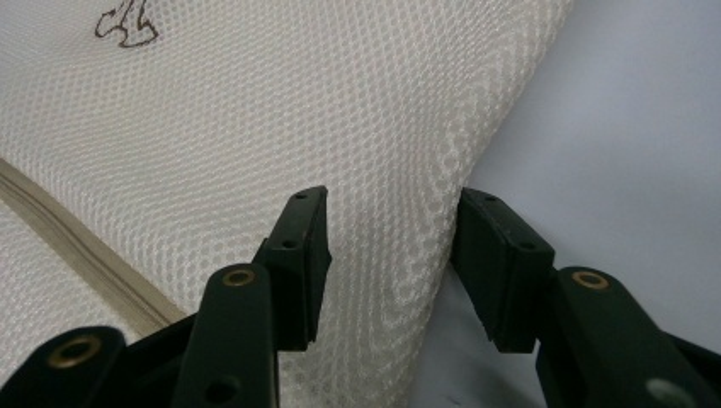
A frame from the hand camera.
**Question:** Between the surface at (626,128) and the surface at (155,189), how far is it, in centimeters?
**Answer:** 17.0 cm

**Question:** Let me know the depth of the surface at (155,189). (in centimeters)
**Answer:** 15.0 cm

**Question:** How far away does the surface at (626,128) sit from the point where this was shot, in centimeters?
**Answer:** 11.3 cm

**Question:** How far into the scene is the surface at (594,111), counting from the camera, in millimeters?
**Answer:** 117 mm

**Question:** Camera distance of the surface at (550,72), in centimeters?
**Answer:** 11.6 cm

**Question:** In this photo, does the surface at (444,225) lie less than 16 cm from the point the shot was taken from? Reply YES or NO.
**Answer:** YES

